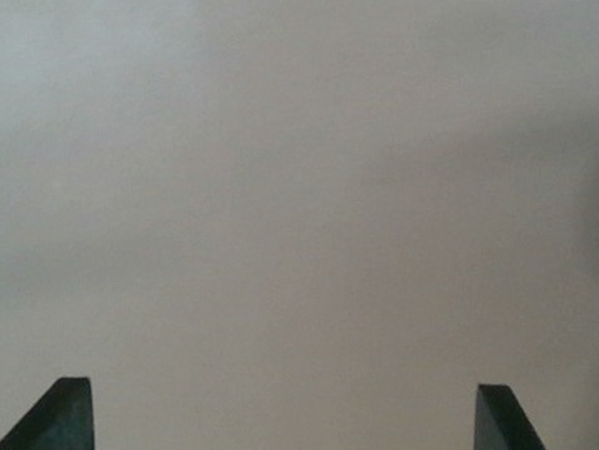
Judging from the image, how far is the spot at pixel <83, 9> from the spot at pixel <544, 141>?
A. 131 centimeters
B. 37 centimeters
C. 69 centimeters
B
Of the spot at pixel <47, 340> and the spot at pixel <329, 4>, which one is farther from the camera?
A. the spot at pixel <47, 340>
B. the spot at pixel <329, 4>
A
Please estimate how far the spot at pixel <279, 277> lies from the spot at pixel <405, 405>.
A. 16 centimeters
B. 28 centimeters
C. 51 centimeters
A
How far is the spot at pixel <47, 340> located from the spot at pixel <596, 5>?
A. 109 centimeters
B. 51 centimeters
B
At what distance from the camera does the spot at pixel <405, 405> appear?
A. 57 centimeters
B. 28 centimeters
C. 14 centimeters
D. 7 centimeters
A
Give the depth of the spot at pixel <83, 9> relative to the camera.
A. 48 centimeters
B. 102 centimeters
A
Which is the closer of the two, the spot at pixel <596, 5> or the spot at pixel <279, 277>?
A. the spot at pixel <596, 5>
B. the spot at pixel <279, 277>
A
